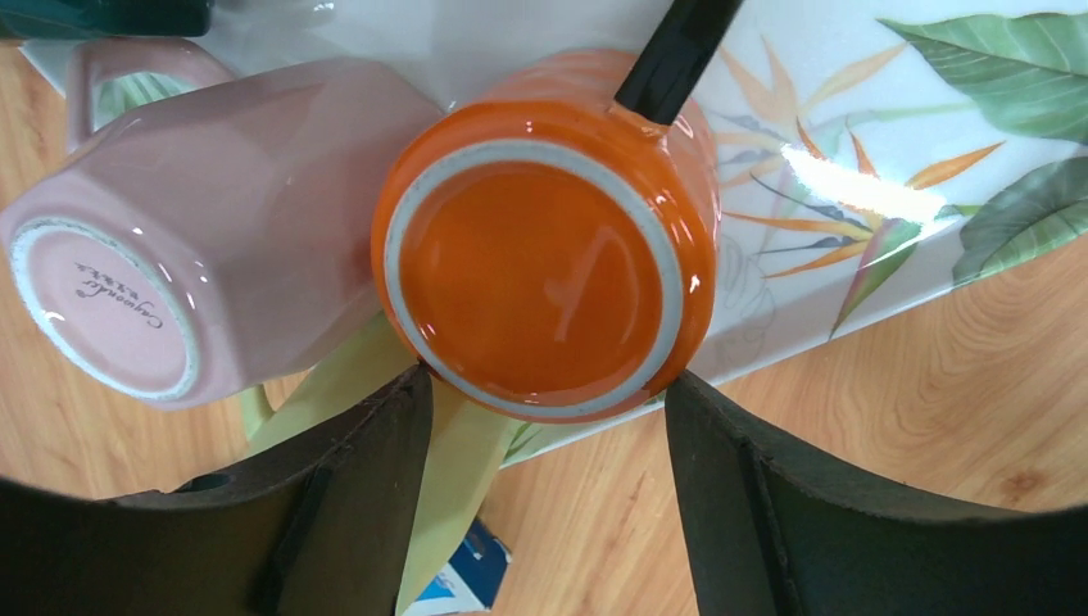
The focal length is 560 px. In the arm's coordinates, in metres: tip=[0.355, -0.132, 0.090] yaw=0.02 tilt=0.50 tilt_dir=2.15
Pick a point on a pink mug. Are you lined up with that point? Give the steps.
Pink mug: at (186, 244)
Going straight down, the gripper lands at: (548, 378)
Error right in the image ≈ -0.067 m
Error up in the image ≈ 0.043 m
Image right, in the arm's axes = (cos(yaw), sin(yaw)) = (cos(0.02), sin(0.02)) = (1.000, 0.020)
Image up, in the arm's axes = (-sin(yaw), cos(yaw)) = (-0.020, 1.000)
Move = error right × image right + error up × image up = -0.067 × (1.000, 0.020) + 0.043 × (-0.020, 1.000) = (-0.068, 0.042) m
New position = tip + move = (0.355, -0.132) + (-0.068, 0.042) = (0.287, -0.090) m
Distance to move = √((-0.068)² + 0.042²) = 0.080 m
Lined up (within 0.02 m)? 0.080 ≥ 0.02, so no
